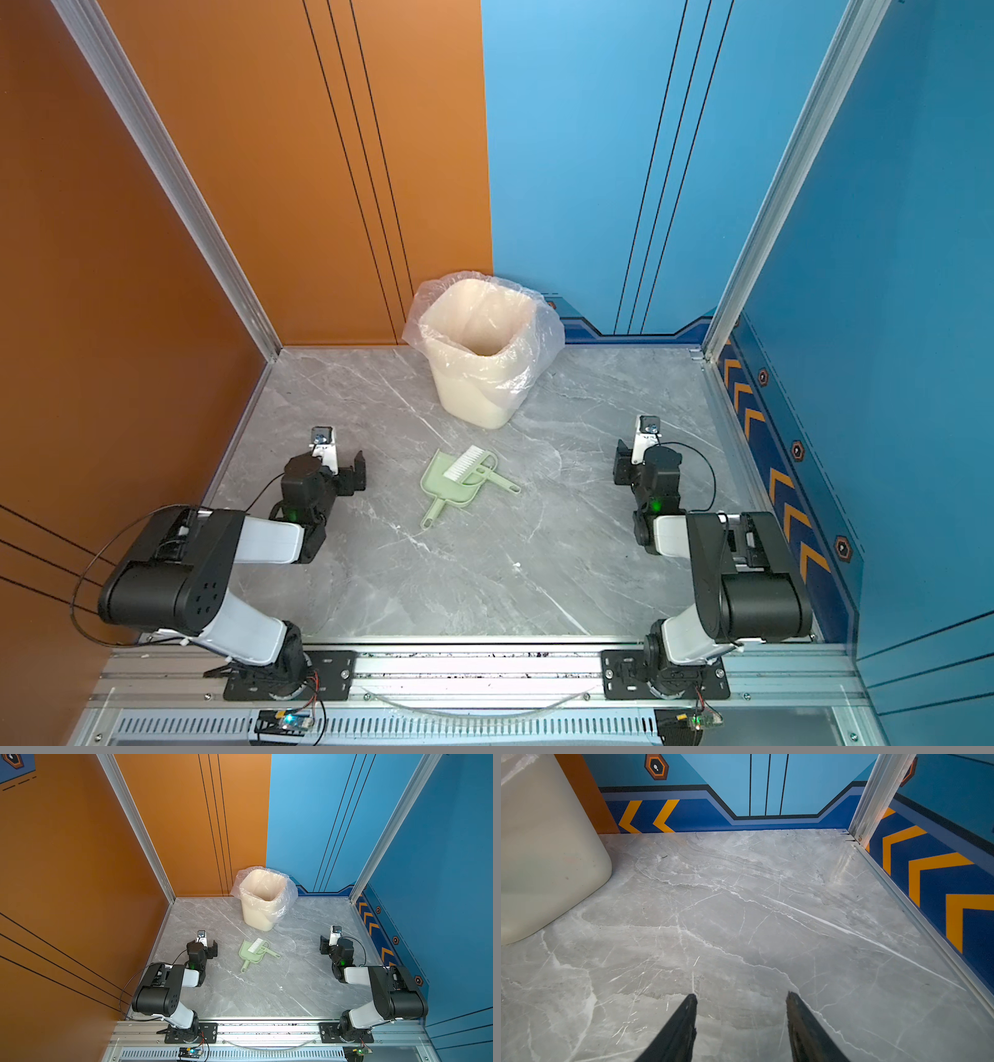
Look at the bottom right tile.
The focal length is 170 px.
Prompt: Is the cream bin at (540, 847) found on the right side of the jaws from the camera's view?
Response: no

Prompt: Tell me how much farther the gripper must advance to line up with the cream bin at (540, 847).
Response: 142mm.

